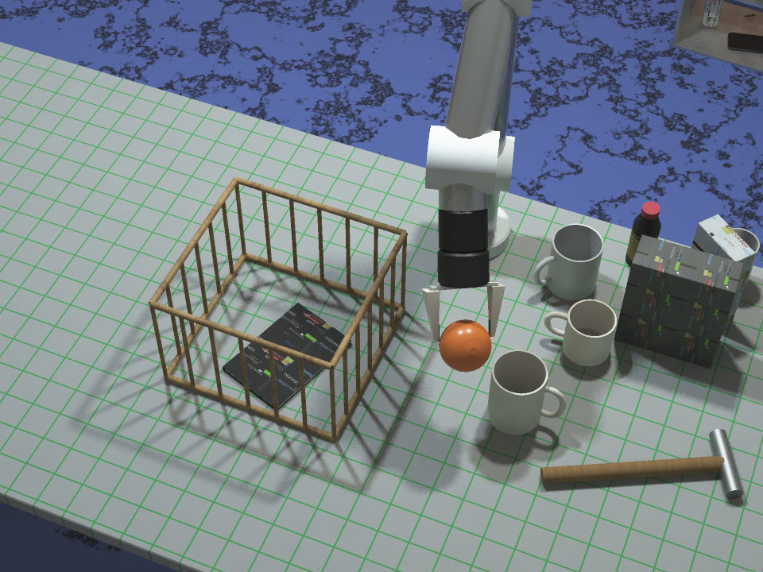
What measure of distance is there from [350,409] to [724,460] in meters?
0.585

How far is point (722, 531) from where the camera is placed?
2.005 meters

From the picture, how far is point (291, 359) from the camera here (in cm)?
219.0

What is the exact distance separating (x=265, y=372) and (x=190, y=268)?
27.1 centimetres

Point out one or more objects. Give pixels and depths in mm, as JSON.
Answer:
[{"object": "mug", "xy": [520, 379], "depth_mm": 2135}, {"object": "book", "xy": [292, 335], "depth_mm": 2221}]

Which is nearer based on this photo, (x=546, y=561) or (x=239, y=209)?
(x=546, y=561)

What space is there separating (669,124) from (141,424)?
2121 millimetres

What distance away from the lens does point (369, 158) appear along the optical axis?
2499 millimetres

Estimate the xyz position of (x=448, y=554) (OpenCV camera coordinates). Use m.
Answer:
(0.099, 0.397, 1.978)

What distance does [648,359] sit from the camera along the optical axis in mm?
2207

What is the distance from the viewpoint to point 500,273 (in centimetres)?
232.2

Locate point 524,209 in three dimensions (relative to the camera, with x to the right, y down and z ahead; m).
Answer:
(0.260, -0.139, 2.420)

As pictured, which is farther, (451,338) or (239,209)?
(239,209)

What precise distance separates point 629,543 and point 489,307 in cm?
40.8

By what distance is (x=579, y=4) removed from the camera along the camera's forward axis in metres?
4.073

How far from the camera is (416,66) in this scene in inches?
153.09

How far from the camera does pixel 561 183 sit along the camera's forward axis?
11.791 feet

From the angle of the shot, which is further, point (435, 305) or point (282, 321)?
point (282, 321)
